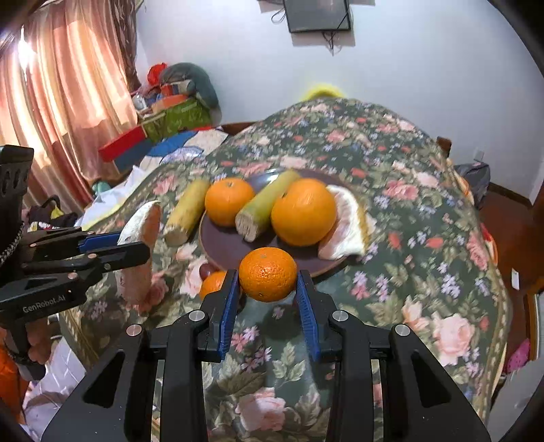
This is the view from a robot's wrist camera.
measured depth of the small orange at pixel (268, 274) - 106 millimetres
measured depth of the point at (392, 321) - 146 millimetres
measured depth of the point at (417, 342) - 54 millimetres
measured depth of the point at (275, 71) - 1198 millimetres
